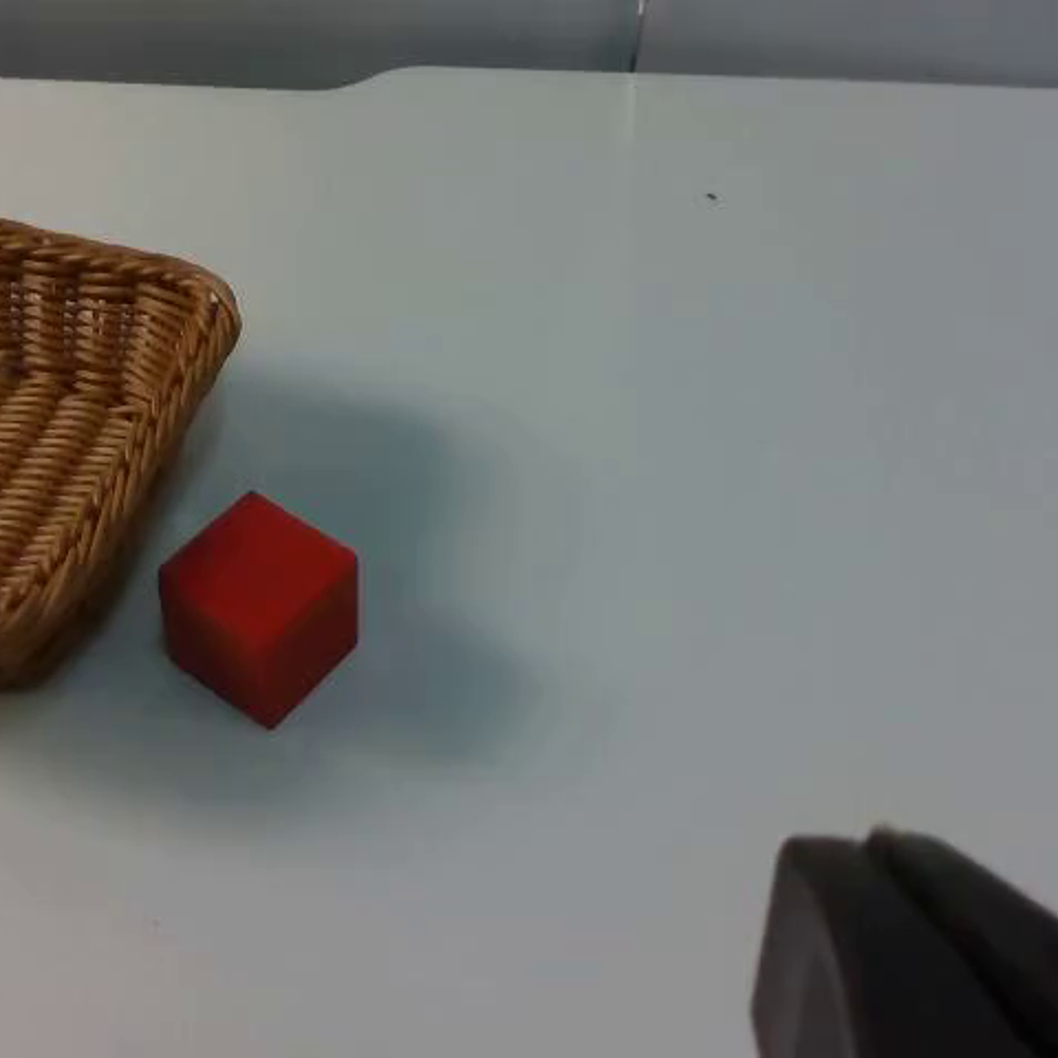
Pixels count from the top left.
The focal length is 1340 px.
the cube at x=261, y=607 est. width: 2.7 inches.
